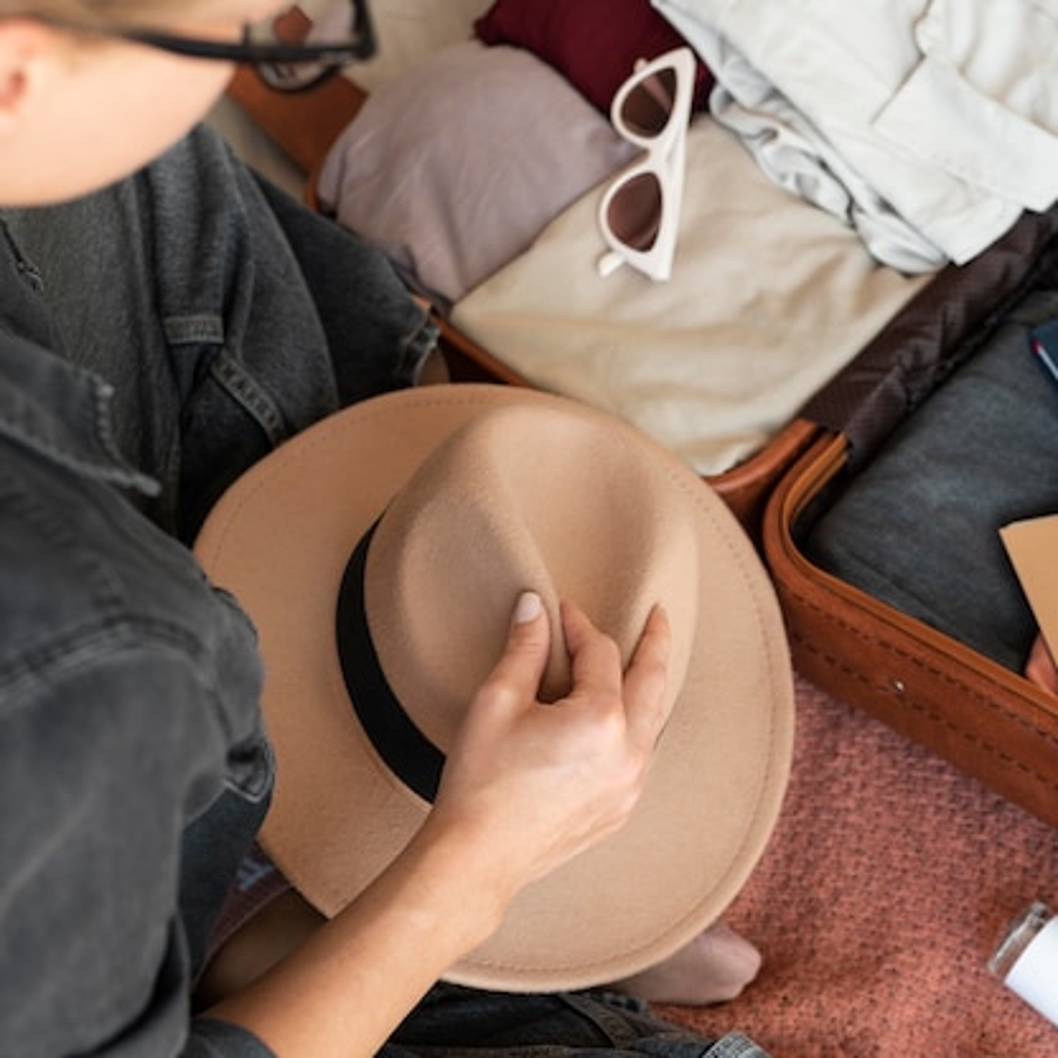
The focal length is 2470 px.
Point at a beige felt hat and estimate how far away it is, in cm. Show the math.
Position in the image: (431, 619)
Edge pixels: (293, 441), (736, 888)
Apparent size = sqrt((736 - 293)^2 + (888 - 441)^2) = 629 px
True size: about 33.4 cm
Distance = focal length * true size / apparent size = 2470 * 33.4 / 629 = 131.2 cm
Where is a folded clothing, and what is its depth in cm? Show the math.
Position in the image: (700, 319)
Edge pixels: (466, 334), (924, 278)
Apparent size = sqrt((924 - 466)^2 + (334 - 278)^2) = 461 px
True size: about 29.2 cm
Distance = focal length * true size / apparent size = 2470 * 29.2 / 461 = 156.5 cm
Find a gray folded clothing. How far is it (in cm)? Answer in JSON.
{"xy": [967, 494], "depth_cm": 154.7}
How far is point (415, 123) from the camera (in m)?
1.620
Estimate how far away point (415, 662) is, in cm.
125.7
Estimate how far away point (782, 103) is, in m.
1.604
